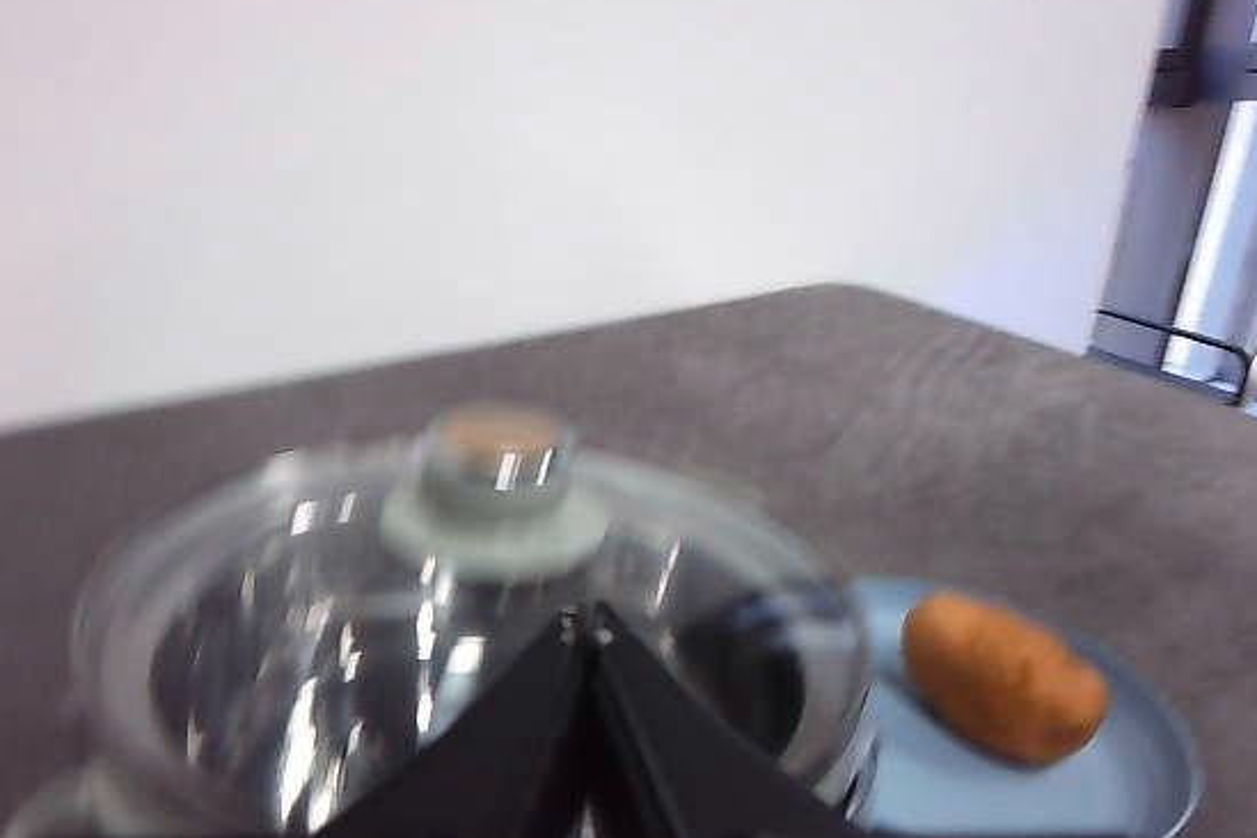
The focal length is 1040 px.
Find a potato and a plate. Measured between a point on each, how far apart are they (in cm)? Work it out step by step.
Potato: at (997, 676), depth ≈ 46.8 cm
Plate: at (1134, 781), depth ≈ 46.8 cm
Offset across the image ≈ 7.7 cm
Depth offset = 46.8 - 46.8 = 0.0 cm
Distance = √(offset across the image² + depth offset²) = √(7.7² + 0.0²) = 7.7 cm
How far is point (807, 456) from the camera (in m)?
0.790
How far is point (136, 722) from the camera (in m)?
0.279
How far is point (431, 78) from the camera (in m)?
0.860
